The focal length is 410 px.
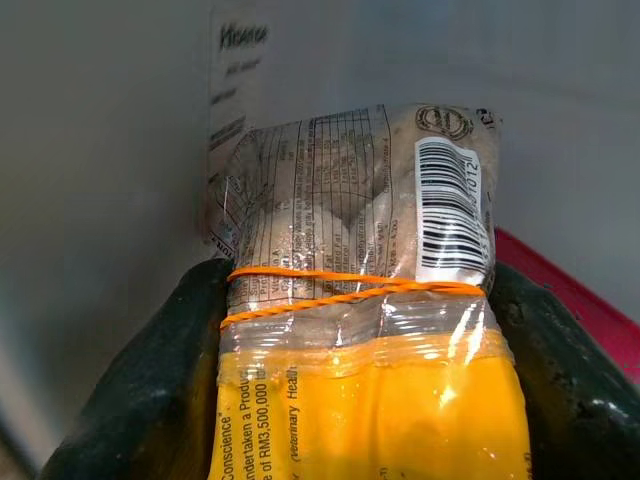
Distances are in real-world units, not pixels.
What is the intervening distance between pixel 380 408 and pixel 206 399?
28mm

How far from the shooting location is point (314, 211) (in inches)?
3.06

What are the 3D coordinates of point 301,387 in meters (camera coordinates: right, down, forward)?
(-0.003, 0.024, 0.063)

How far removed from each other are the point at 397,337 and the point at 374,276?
0.036ft

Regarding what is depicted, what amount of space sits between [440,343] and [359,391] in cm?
1.5

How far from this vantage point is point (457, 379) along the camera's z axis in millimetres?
61

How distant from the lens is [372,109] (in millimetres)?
89

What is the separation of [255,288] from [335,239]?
0.017m

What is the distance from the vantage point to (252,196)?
0.286ft

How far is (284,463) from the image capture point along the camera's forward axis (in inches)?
2.41

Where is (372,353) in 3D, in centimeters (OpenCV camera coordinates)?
(0.8, 1.9, 6.4)

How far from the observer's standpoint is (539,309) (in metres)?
0.068

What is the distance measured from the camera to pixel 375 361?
64 mm

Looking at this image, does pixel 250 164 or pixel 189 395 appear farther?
pixel 250 164

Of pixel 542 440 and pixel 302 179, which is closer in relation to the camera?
pixel 542 440

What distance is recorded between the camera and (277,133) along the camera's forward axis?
0.093 m

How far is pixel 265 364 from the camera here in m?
0.065

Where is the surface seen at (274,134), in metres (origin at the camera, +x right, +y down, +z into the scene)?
(-0.010, -0.023, 0.093)

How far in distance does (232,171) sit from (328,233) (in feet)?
0.110

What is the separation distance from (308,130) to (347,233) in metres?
0.029

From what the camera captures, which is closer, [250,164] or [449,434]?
[449,434]
